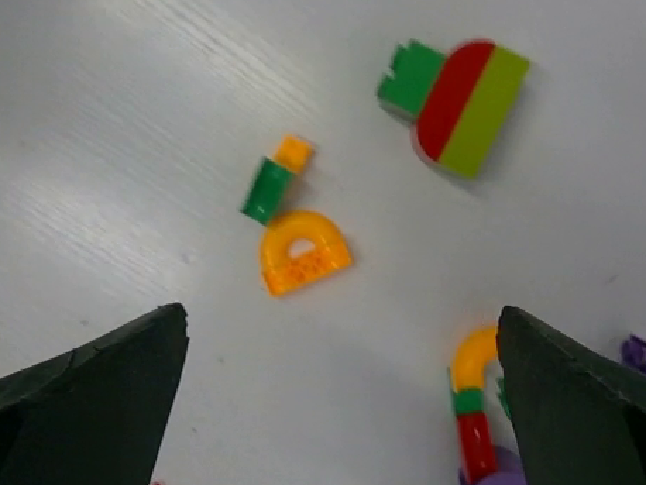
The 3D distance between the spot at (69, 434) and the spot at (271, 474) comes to 24.8 cm.
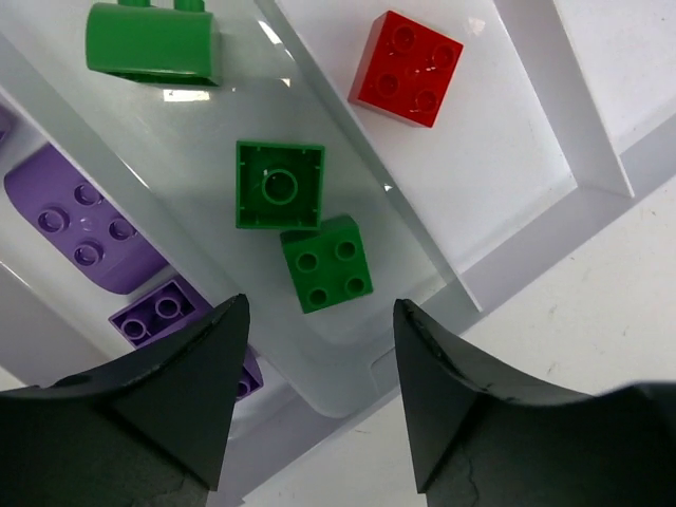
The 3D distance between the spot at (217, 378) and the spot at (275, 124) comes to 10.2 cm.
